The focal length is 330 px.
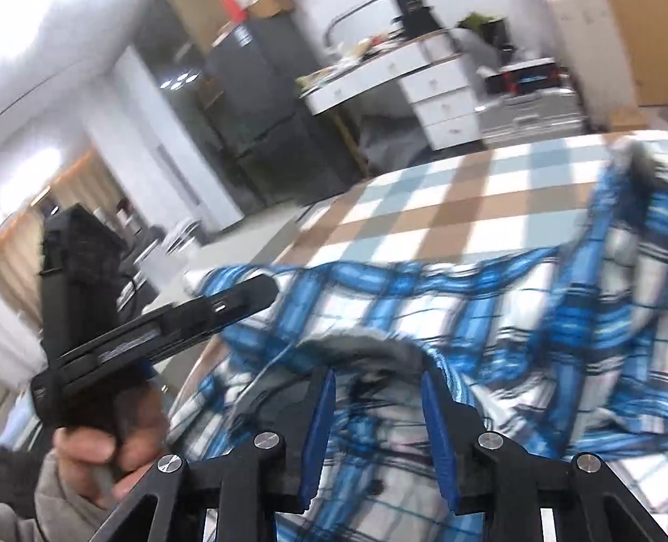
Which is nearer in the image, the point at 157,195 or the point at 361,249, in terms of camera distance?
the point at 361,249

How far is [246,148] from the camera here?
2.282 metres

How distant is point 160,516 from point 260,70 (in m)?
2.145

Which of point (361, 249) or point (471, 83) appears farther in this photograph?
point (471, 83)

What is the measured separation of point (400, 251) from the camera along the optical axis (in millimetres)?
379

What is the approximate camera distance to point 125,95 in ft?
7.497

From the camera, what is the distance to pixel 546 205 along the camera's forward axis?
29.8cm

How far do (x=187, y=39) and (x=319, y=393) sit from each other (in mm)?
2683

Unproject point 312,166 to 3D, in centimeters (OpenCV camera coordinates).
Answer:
(-15.2, -68.0, 210.2)

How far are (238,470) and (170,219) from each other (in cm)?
334.5

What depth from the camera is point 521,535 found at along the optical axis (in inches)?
1.53

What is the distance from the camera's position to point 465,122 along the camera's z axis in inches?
55.49

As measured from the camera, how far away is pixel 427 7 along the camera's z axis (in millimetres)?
1166

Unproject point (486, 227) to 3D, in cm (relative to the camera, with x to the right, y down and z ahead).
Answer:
(16.2, -4.8, 32.7)

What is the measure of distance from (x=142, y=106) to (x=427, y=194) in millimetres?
2979

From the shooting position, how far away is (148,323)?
14.8 centimetres

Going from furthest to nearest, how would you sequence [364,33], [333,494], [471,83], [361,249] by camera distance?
1. [364,33]
2. [471,83]
3. [361,249]
4. [333,494]
